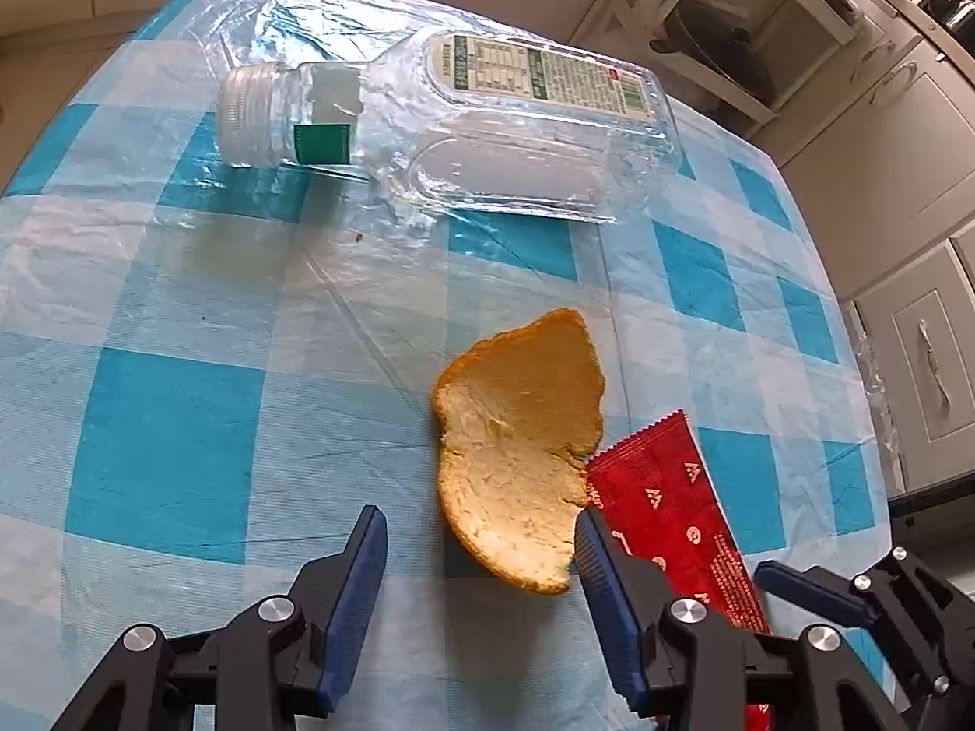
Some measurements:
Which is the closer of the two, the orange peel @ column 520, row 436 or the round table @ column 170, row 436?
The round table

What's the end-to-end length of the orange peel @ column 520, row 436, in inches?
Approximately 3.0 inches

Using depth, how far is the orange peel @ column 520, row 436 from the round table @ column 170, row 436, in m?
Approximately 0.103 meters

